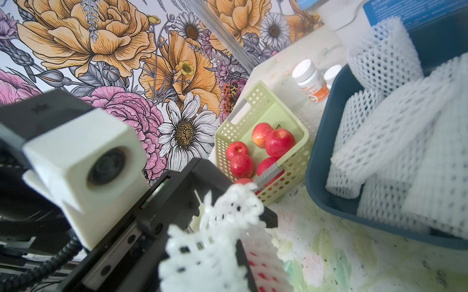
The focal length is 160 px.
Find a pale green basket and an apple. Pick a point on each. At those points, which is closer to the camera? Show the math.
Pale green basket: pixel (268, 111), depth: about 49.4 cm
Apple: pixel (262, 130), depth: about 37.9 cm
Depths: 37.9 < 49.4
Closer: apple
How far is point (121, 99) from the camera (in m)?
0.585
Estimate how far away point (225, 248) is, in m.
0.075
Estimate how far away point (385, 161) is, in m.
0.158
